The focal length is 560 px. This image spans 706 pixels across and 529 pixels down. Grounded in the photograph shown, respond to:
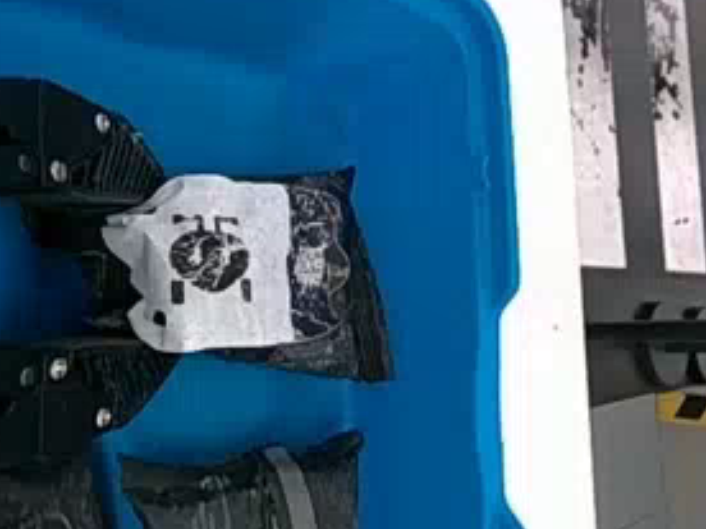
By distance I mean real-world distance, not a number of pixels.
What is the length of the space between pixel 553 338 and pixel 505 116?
0.159 meters

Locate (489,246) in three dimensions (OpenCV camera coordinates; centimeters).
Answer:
(5.1, -0.7, 21.0)

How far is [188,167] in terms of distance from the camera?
203 millimetres

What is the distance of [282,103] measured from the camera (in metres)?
0.228

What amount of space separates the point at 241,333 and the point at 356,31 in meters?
0.116

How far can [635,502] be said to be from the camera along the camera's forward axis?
173.9cm

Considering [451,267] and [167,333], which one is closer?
[167,333]

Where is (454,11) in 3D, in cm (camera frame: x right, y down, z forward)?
(3.6, -9.0, 19.8)

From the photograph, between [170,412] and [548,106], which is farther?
[548,106]

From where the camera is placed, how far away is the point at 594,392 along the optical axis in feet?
5.480

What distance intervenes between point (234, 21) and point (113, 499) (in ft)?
0.537

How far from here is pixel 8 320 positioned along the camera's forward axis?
0.170 metres

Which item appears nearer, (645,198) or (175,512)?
(175,512)

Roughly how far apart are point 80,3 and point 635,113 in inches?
85.90

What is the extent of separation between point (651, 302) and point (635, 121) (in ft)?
2.135

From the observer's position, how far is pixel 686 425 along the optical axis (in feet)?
6.439

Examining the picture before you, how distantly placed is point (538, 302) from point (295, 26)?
0.204 metres

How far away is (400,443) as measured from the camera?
0.224 m

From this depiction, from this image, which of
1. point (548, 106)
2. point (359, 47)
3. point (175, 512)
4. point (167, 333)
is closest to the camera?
point (167, 333)

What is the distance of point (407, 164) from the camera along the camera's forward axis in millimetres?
232

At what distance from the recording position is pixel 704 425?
1914mm

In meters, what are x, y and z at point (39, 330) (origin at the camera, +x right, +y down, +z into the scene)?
(-0.100, 0.021, 0.174)

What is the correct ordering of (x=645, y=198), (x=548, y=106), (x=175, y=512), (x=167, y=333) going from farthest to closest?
(x=645, y=198) → (x=548, y=106) → (x=175, y=512) → (x=167, y=333)
